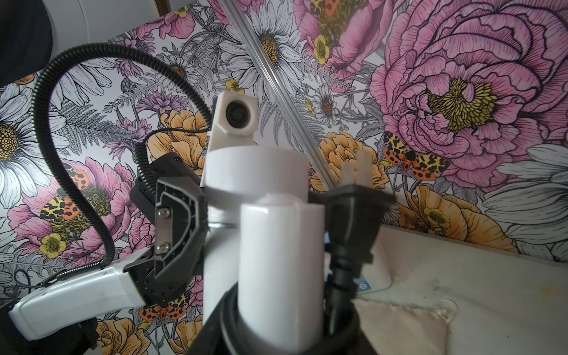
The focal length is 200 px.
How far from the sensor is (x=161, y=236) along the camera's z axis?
138 millimetres

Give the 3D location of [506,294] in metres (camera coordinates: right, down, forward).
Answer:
(0.399, 0.176, 0.346)

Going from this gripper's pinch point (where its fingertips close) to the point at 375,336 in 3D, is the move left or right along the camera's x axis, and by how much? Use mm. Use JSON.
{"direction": "right", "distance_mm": 200}

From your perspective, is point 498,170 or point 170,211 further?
point 498,170

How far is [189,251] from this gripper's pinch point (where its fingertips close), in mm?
54

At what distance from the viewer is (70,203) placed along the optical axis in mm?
558

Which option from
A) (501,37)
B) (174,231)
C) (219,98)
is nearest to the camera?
(174,231)

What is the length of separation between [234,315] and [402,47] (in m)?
0.485

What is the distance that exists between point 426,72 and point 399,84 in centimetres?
5.2

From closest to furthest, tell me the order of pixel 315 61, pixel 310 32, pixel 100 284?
pixel 100 284, pixel 310 32, pixel 315 61

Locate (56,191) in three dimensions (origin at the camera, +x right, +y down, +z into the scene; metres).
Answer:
(-0.611, 0.014, 0.545)

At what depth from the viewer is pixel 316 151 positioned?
2.569ft

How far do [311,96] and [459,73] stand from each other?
385 mm

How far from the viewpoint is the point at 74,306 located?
0.252 metres

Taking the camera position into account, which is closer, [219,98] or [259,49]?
[219,98]

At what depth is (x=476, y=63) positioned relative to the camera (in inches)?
12.11

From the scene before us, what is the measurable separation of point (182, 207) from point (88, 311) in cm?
25.3

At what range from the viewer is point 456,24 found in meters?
0.304

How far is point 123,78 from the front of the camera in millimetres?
571

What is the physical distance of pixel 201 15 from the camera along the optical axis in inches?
24.82

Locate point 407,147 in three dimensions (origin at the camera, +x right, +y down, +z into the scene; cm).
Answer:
(30.9, -8.6, 47.7)

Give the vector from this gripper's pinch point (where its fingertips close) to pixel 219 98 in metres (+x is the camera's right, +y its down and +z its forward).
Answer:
(-0.052, -0.121, 0.079)

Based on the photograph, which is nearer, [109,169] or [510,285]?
[510,285]

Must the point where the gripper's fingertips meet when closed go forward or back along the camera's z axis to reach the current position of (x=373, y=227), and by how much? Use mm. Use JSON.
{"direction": "back", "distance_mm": 24}

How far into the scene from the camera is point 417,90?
0.393 meters

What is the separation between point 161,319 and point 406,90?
2.882 feet

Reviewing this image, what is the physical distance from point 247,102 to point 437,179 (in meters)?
0.485
